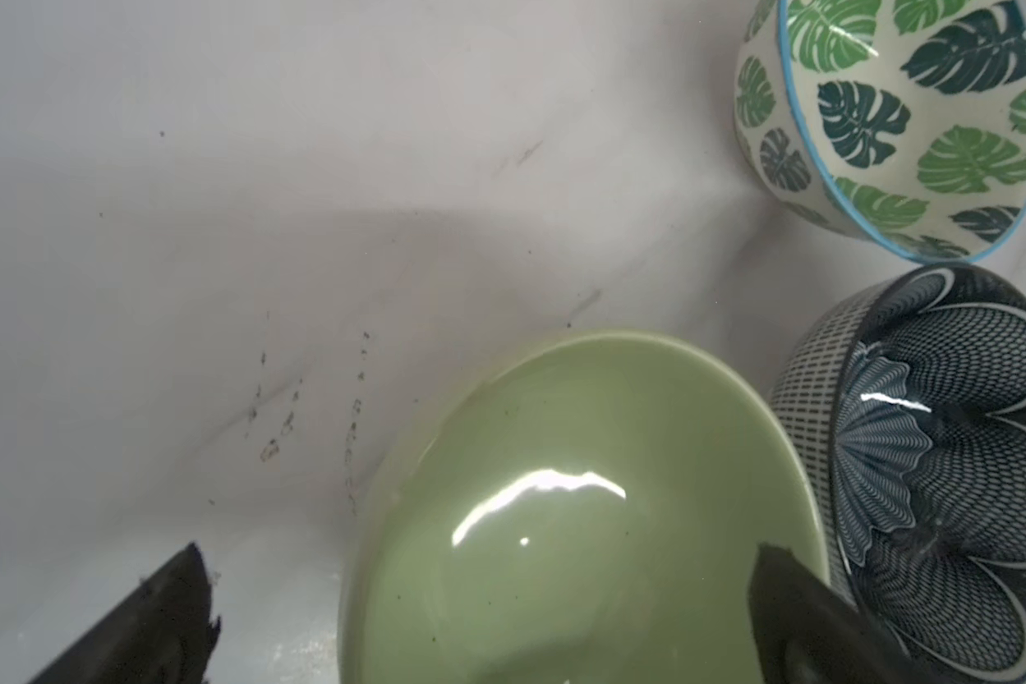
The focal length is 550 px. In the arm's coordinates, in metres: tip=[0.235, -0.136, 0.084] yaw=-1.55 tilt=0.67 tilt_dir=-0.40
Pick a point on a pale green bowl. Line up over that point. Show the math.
Pale green bowl: at (554, 557)
Spot straight below the gripper: (397, 487)
Offset right in the image ~ 0.045 m
Offset up in the image ~ -0.019 m
Image right, in the arm's axes = (cos(yaw), sin(yaw)) = (cos(-1.55), sin(-1.55)) = (0.021, -1.000)
Image up, in the arm's axes = (-sin(yaw), cos(yaw)) = (1.000, 0.021)
Move = offset right * image right + offset up * image up = 0.045 * (0.021, -1.000) + (-0.019) * (1.000, 0.021) = (-0.018, -0.045) m
New position = tip + move = (0.235, -0.136) + (-0.018, -0.045) = (0.217, -0.181) m
Length of the move = sqrt((-0.018)**2 + (-0.045)**2) = 0.048 m
Lined up to begin with (within 0.02 m)? 0.048 >= 0.02, so no
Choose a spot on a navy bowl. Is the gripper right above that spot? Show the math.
Navy bowl: at (965, 471)
Spot straight below the gripper: (397, 487)
Offset right in the image ~ 0.199 m
Offset up in the image ~ -0.002 m
Image right, in the arm's axes = (cos(yaw), sin(yaw)) = (cos(-1.55), sin(-1.55)) = (0.021, -1.000)
Image up, in the arm's axes = (-sin(yaw), cos(yaw)) = (1.000, 0.021)
Move = offset right * image right + offset up * image up = 0.199 * (0.021, -1.000) + (-0.002) * (1.000, 0.021) = (0.002, -0.199) m
New position = tip + move = (0.235, -0.136) + (0.002, -0.199) = (0.237, -0.335) m
Length of the move = sqrt(0.002**2 + (-0.199)**2) = 0.199 m
Lined up (within 0.02 m)? 0.199 >= 0.02, so no
